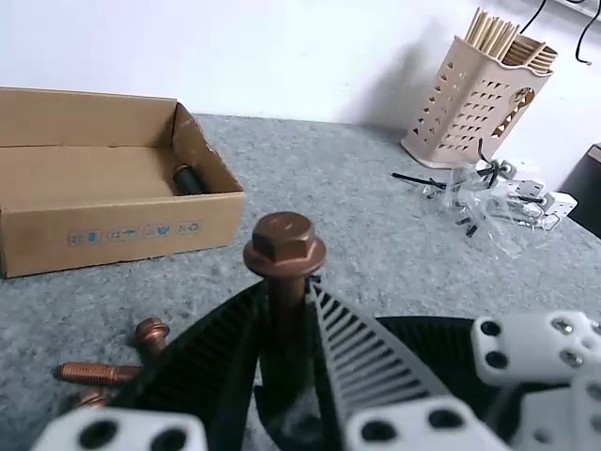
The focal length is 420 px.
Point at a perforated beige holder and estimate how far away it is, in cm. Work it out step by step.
Pixel: (473, 93)
Opposite edges: (430, 89), (510, 130)
Apparent size = sqrt((510 - 430)^2 + (130 - 89)^2) = 90 px
Physical size ≈ 12.9 cm
Distance = focal length * physical size / apparent size = 420 * 12.9 / 90 = 60.2 cm
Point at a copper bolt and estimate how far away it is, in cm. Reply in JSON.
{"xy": [285, 246], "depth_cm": 10.6}
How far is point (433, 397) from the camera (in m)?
0.084
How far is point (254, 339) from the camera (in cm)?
11.2
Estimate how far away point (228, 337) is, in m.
0.106
